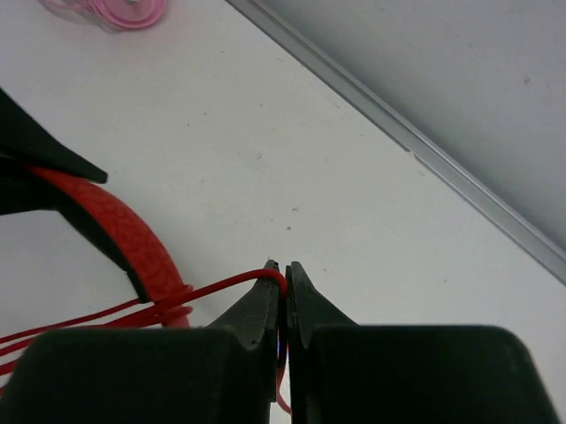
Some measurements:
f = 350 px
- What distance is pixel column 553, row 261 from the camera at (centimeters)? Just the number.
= 50.3
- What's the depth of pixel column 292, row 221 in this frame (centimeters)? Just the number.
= 45.9
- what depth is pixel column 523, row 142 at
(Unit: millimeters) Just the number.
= 453
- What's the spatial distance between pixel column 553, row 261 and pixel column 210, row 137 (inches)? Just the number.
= 20.7
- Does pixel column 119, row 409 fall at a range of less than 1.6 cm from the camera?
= nope
